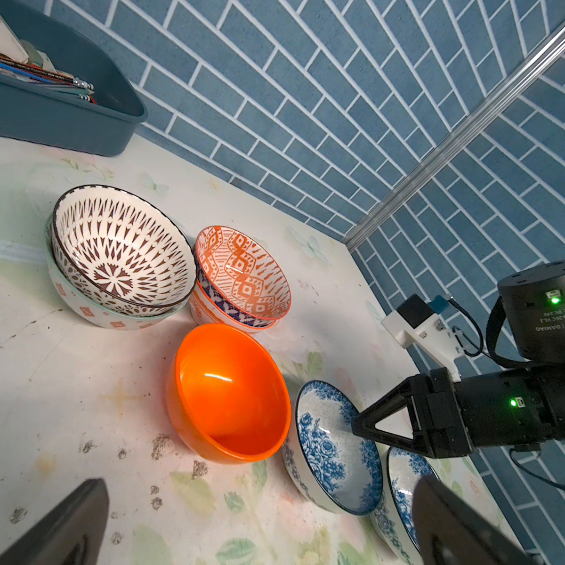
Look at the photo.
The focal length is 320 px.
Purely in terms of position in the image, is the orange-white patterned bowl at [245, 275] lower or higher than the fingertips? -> The orange-white patterned bowl at [245, 275] is higher in the image.
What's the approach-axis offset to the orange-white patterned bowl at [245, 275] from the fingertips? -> 0.288 metres or so.
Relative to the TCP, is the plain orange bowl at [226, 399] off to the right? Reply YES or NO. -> NO.
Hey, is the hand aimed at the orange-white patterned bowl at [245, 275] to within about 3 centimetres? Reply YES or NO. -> NO.
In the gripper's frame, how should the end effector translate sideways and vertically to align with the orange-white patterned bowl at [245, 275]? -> Shift 0.016 metres left and 0.057 metres down.
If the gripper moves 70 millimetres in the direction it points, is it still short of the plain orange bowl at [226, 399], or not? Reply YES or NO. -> YES.
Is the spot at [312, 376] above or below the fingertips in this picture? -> The spot at [312, 376] appears above the fingertips in the picture.
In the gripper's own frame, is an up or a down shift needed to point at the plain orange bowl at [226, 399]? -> It's down.
